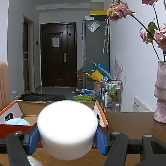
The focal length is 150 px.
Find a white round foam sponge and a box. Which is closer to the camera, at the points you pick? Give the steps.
White round foam sponge: at (67, 127), depth ≈ 12.0 cm
Box: at (2, 125), depth ≈ 37.6 cm
Comparison: 12.0 < 37.6
Answer: white round foam sponge
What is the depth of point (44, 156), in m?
0.351
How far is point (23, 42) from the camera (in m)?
3.440
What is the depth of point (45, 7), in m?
4.203
